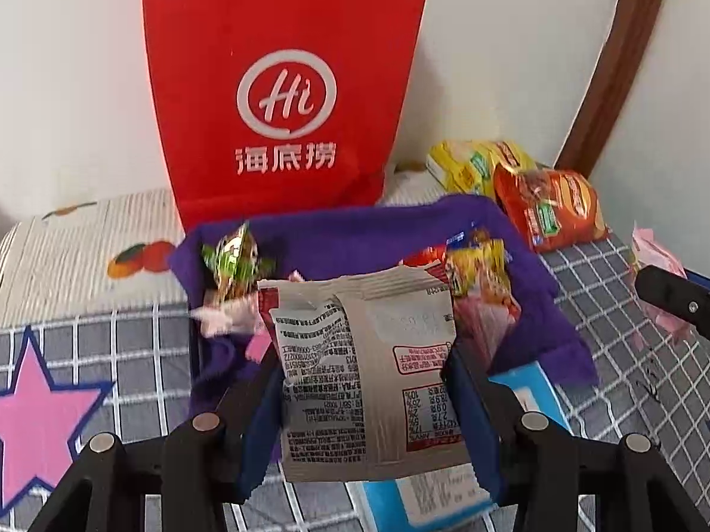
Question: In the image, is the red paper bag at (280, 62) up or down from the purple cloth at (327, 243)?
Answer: up

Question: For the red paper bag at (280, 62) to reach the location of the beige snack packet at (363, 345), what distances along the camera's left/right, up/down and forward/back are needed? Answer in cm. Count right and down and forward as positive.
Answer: 6.7, 17.9, -14.6

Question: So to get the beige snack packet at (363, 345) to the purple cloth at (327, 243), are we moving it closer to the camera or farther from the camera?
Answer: farther

